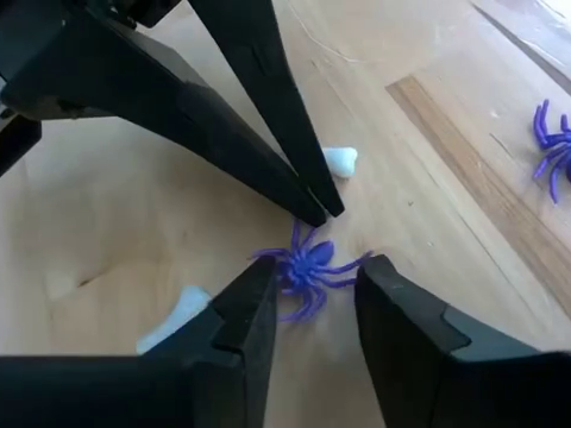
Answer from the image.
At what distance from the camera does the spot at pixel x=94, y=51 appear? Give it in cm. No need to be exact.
Its depth is about 8cm.
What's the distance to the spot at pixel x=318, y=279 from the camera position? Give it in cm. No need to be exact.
It's about 11cm away.
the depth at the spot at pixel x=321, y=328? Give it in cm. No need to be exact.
Looks like 10cm.
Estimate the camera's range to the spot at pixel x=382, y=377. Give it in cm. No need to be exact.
Somewhere near 8cm.
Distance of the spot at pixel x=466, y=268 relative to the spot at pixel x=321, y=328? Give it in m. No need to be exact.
About 0.04m, straight-line.
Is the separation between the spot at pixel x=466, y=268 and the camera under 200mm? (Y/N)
Y
